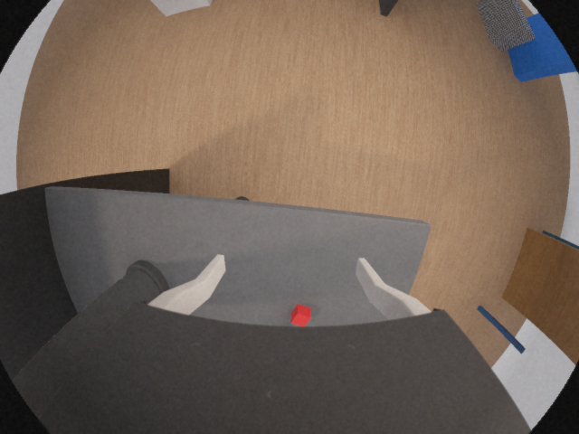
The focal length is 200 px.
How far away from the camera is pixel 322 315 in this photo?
11.22 inches

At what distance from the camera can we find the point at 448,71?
74.5cm

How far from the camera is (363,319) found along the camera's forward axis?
0.288 m

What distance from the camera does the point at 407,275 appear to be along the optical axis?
26.8 cm

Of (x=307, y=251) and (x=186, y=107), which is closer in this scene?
(x=307, y=251)

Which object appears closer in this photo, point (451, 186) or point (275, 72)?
point (275, 72)

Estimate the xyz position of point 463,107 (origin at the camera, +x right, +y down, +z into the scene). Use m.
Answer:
(1.112, -0.702, 0.798)

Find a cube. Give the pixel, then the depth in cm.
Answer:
(300, 316), 26.0 cm

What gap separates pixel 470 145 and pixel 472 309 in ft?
4.873

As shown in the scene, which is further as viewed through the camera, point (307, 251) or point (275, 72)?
point (275, 72)

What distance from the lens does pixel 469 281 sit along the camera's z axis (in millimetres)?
1099

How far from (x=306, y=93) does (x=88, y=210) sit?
3.128 feet

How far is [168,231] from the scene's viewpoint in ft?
0.838

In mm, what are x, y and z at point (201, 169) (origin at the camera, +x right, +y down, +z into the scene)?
(-449, -242, 936)

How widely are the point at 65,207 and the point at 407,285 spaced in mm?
713

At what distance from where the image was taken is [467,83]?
74.8 centimetres

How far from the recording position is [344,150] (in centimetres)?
90.6

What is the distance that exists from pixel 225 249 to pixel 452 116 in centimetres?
138.0
